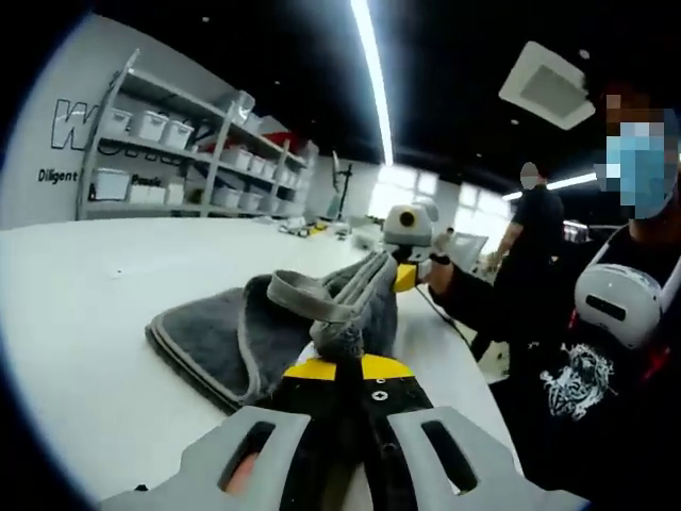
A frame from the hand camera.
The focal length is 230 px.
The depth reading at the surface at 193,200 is two hundred fifty-three centimetres.
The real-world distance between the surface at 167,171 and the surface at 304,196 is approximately three hundred forty centimetres.
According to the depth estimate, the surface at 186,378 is fourteen centimetres from the camera.
